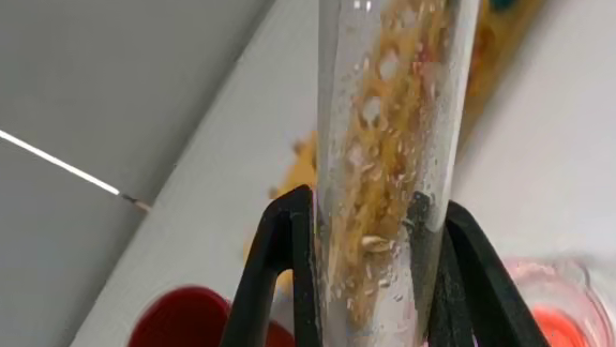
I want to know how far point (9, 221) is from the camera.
Roughly 48.5 cm.
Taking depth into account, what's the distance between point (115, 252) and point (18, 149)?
It comes to 12.4 cm.
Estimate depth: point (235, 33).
Approximately 56.7 cm.
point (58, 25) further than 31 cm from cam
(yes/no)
yes
